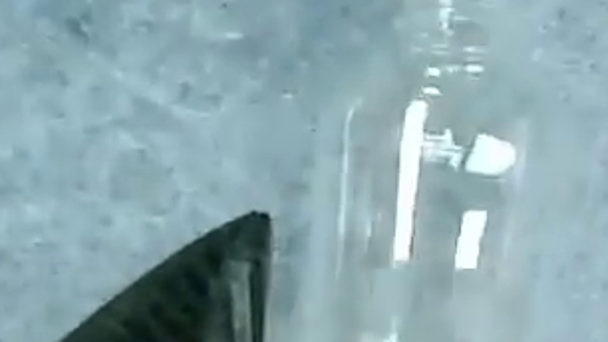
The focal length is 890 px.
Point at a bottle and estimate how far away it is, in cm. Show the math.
Location: (436, 205)
Endpoints: (308, 241), (531, 282)
Span in pixels = √((531 − 308)² + (282 − 241)²) = 227 px
Physical span ≈ 4.5 cm
Depth = focal length × physical span / span in pixels = 890 × 4.5 / 227 = 17.6 cm
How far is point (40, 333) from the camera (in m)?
0.181
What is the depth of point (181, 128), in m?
0.165
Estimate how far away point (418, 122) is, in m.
0.165
